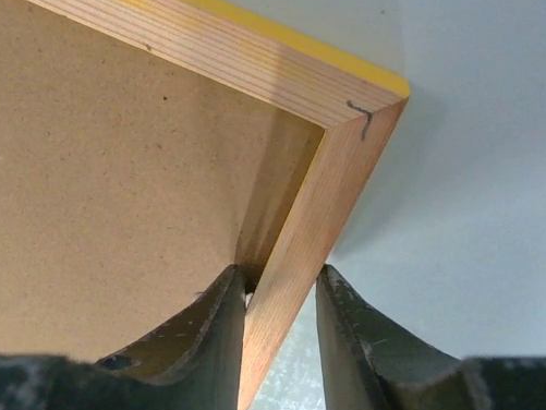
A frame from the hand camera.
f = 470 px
Compute the depth of the board at (13, 173) in camera coordinates. Use centimeters.
15.5cm

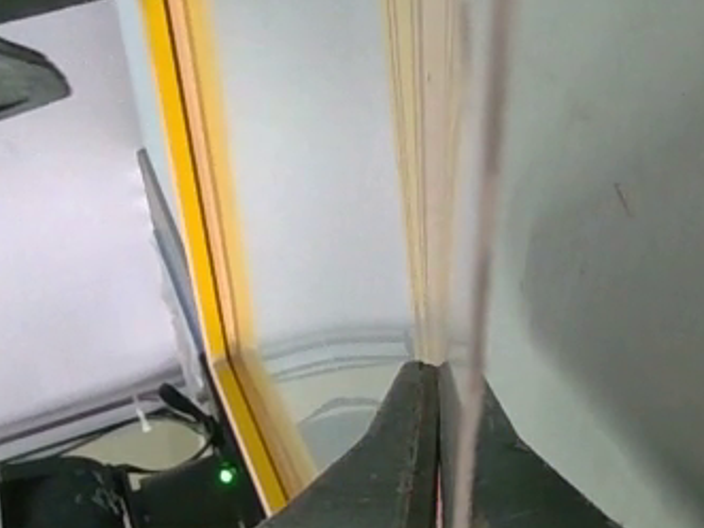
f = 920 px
Compute the depth of the point at (430, 403) in camera coordinates. Use centimeters.
12.0cm

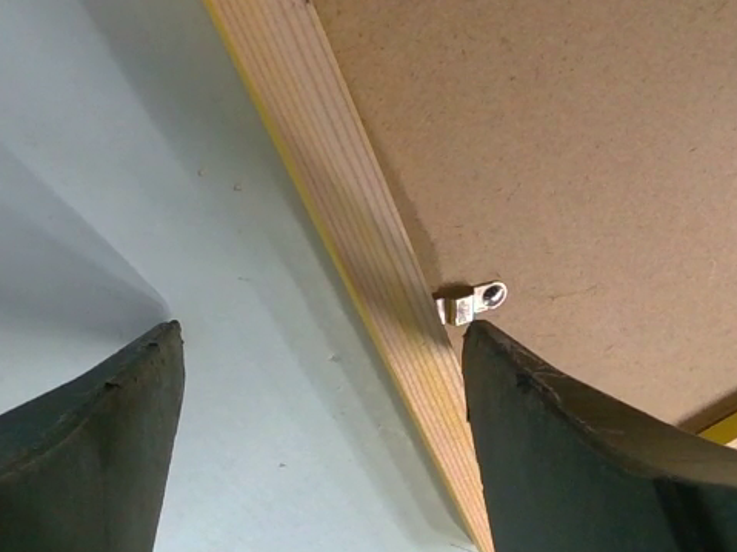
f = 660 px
Compute the depth of the point at (65, 531) in camera coordinates. Use centimeters.
8.2cm

